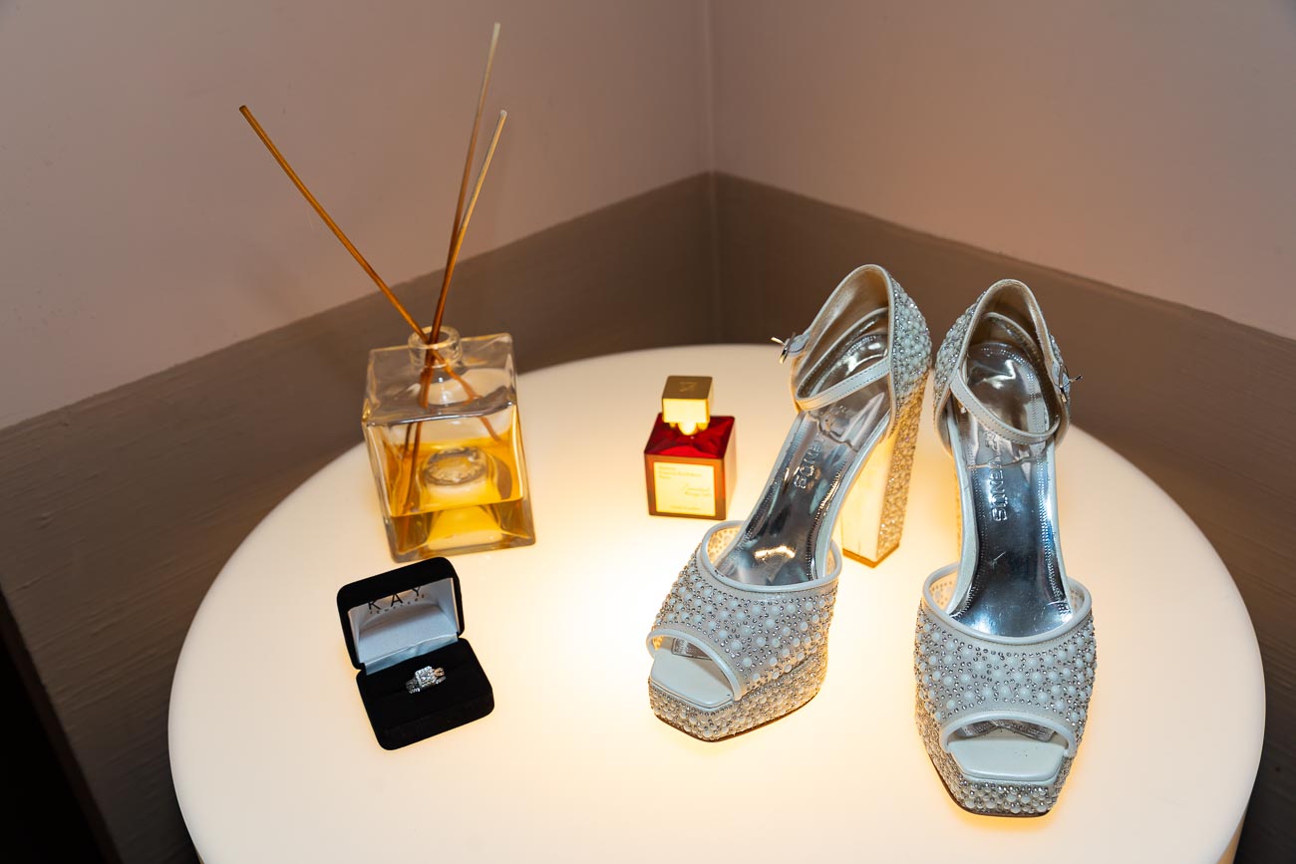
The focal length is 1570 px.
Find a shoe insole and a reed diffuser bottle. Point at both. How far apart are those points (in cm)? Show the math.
Shoe insole: pixel (1011, 545), depth ≈ 79.6 cm
Reed diffuser bottle: pixel (441, 405), depth ≈ 86.0 cm
Difference across the image ≈ 30.7 cm
Depth difference = 86.0 - 79.6 = 6.4 cm
Total distance = √(difference across the image² + depth difference²) = √(30.7² + 6.4²) = 31.4 cm
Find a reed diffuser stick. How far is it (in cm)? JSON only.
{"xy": [436, 325], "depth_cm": 85.5}
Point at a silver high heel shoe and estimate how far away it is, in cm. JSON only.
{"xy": [1003, 571], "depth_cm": 79.0}
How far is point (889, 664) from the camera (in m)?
0.783
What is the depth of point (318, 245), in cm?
100.7
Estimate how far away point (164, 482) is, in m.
0.976
